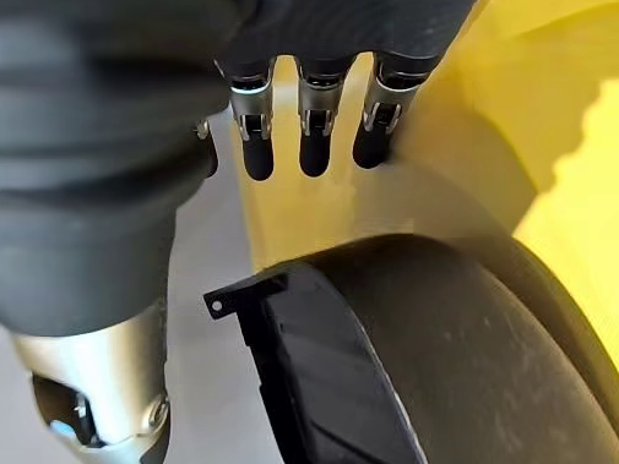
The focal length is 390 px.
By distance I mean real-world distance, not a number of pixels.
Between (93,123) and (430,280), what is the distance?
0.092 metres

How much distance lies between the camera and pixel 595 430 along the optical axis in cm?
9.3

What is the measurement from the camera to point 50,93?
42 millimetres

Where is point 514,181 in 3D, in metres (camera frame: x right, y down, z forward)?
(0.063, -0.015, 0.122)

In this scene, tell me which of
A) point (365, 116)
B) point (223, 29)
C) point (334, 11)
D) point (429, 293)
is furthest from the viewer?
point (365, 116)

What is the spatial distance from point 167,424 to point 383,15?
0.107m

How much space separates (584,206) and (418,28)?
0.065 m

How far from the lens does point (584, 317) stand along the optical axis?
0.111 meters

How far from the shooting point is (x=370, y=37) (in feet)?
0.281

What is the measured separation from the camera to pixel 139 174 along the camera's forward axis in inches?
2.08

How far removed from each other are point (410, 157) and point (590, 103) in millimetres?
71

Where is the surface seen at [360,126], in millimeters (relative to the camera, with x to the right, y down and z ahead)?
(21, -43, 158)

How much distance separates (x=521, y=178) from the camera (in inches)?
4.71

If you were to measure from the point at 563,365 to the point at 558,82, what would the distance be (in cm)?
7.4

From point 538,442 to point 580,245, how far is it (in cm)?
5.3

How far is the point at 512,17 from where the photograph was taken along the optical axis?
11.2 centimetres

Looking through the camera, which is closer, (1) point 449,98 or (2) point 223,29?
(2) point 223,29

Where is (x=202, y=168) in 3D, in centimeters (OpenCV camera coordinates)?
(-1.7, -1.0, 6.2)

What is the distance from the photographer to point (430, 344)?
96 millimetres

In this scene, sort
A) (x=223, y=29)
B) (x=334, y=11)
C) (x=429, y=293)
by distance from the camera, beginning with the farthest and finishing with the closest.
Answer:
(x=429, y=293)
(x=334, y=11)
(x=223, y=29)

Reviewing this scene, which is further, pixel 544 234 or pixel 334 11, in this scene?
pixel 544 234

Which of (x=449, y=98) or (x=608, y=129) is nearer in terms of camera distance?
(x=608, y=129)

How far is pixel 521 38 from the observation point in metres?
0.111
